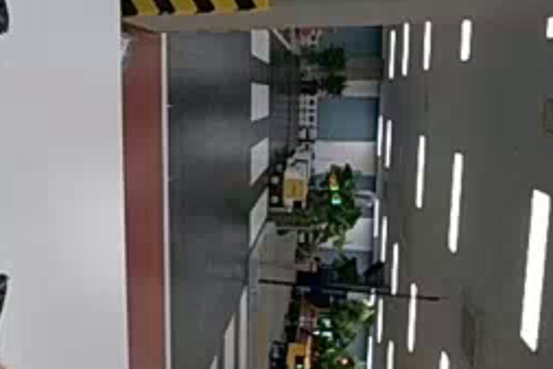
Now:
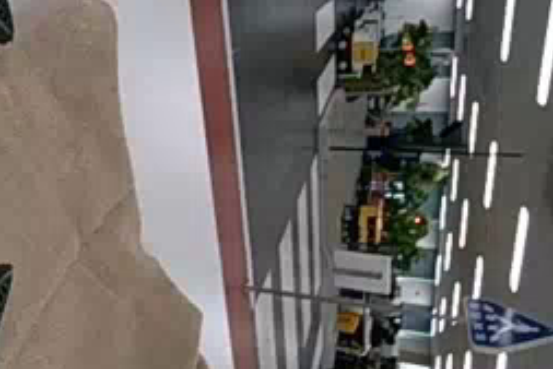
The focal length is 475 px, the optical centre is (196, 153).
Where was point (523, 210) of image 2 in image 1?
[443, 357]
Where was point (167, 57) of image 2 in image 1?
[91, 194]
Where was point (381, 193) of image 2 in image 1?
[309, 330]
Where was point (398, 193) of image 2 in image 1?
[326, 331]
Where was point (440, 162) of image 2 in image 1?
[366, 301]
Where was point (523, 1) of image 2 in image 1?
[431, 156]
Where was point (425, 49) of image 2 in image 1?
[350, 190]
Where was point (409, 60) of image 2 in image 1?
[336, 199]
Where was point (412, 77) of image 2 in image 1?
[338, 216]
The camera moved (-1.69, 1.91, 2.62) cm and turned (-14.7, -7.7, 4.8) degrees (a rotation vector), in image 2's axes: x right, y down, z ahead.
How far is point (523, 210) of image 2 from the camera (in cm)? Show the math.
Match in image 1: (443, 357)
Lens distortion: small
Without the rotation = (443, 357) rotated by (14.7, 7.7, -4.8) degrees = (521, 211)
Shift in x = 521 - 523 = -2 px, too small to triangulate
Estimated depth ≈ 604.8 cm
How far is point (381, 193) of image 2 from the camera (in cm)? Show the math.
Match in image 1: (309, 330)
Lens distortion: small
Without the rotation = (309, 330) rotated by (14.7, 7.7, -4.8) degrees = (380, 193)
Shift in x = 380 - 381 = -1 px, too small to triangulate
Estimated depth ≈ 1108.9 cm
